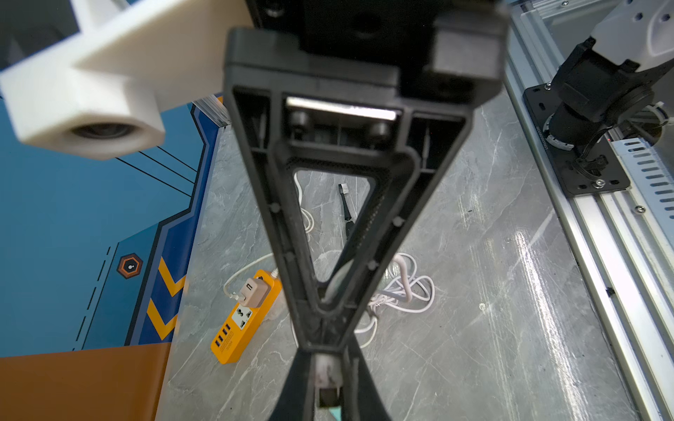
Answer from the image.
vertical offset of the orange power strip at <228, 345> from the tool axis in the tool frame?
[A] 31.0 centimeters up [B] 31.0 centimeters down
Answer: B
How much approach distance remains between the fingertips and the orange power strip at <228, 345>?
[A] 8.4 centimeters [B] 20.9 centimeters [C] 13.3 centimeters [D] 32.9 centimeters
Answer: B
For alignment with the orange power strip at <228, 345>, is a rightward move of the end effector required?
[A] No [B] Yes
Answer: A
